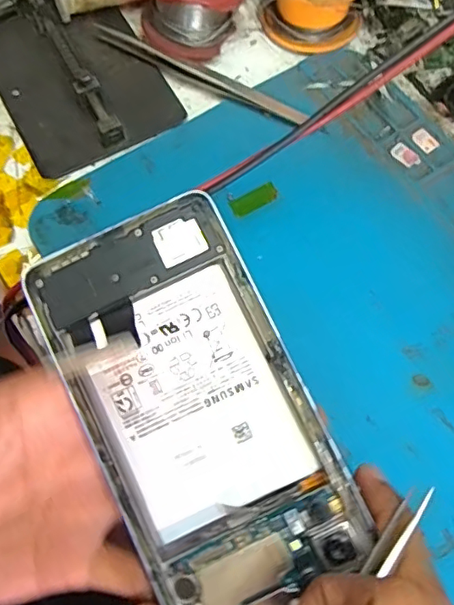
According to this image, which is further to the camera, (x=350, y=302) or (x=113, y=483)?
(x=350, y=302)

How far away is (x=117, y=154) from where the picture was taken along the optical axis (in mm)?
272

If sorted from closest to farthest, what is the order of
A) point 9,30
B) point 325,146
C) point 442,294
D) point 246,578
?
point 246,578
point 442,294
point 325,146
point 9,30

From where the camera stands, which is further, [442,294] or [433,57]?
[433,57]

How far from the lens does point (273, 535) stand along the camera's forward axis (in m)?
0.174

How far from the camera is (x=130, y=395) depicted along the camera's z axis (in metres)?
0.181

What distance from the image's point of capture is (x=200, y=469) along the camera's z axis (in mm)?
177

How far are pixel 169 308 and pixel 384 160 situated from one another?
14.8cm

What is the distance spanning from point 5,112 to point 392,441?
24.6 centimetres

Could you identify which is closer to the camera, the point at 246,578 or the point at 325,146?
the point at 246,578

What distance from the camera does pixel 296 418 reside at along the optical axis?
180 mm

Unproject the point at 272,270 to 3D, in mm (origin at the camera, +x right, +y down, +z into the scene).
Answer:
(21, -14, 248)

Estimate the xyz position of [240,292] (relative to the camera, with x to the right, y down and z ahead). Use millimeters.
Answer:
(5, -3, 187)

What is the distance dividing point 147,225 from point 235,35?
170 mm

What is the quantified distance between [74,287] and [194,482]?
3.09 inches

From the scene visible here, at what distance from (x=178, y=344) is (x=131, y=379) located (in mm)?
20

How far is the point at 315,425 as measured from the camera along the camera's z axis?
0.179 metres

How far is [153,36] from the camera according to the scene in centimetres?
29.5

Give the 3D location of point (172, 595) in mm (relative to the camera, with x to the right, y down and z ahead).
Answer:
(-18, 95, 170)

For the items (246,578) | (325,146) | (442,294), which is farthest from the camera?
(325,146)

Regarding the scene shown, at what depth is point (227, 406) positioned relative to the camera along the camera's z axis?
0.180m

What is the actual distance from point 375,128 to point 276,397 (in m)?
0.164

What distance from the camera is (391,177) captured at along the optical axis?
0.270 meters
